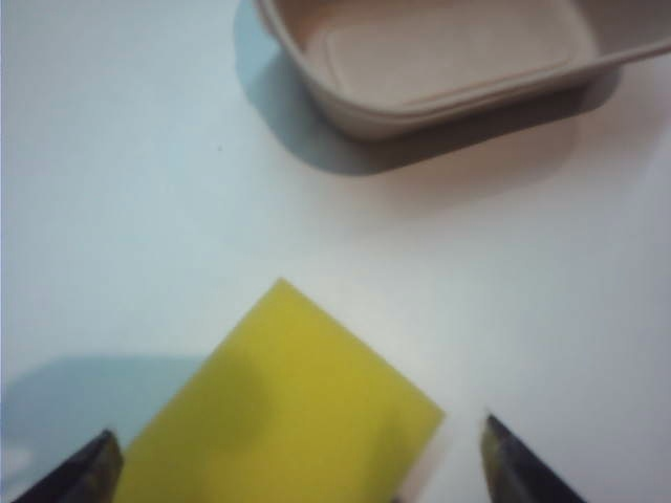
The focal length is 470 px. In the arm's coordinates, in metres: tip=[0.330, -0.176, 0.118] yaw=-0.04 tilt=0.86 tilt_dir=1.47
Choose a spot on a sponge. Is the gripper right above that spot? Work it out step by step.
Sponge: pixel (284, 410)
Where the gripper would land: (298, 437)
Gap right in the image ≈ -0.004 m
Gap up in the image ≈ 0.008 m
Image right, in the arm's axes = (cos(yaw), sin(yaw)) = (cos(-0.04), sin(-0.04)) = (0.999, -0.040)
Image up, in the arm's axes = (-sin(yaw), cos(yaw)) = (0.040, 0.999)
Move = gap right × image right + gap up × image up = -0.004 × (0.999, -0.040) + 0.008 × (0.040, 0.999) = (-0.004, 0.008) m
Target = tip + move = (0.330, -0.176) + (-0.004, 0.008) = (0.326, -0.168) m
Length of the move = √((-0.004)² + 0.008²) = 0.009 m
Lined up (within 0.02 m)? 0.009 < 0.02, so yes
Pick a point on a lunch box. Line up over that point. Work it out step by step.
Lunch box: pixel (367, 119)
Where the gripper would land: (298, 437)
Gap right in the image ≈ 0.019 m
Gap up in the image ≈ 0.109 m
Image right, in the arm's axes = (cos(yaw), sin(yaw)) = (cos(-0.04), sin(-0.04)) = (0.999, -0.040)
Image up, in the arm's axes = (-sin(yaw), cos(yaw)) = (0.040, 0.999)
Move = gap right × image right + gap up × image up = 0.019 × (0.999, -0.040) + 0.109 × (0.040, 0.999) = (0.023, 0.108) m
Target = tip + move = (0.330, -0.176) + (0.023, 0.108) = (0.353, -0.068) m
Length of the move = √(0.023² + 0.108²) = 0.110 m
Lined up already (within 0.02 m)? 0.110 ≥ 0.02, so no
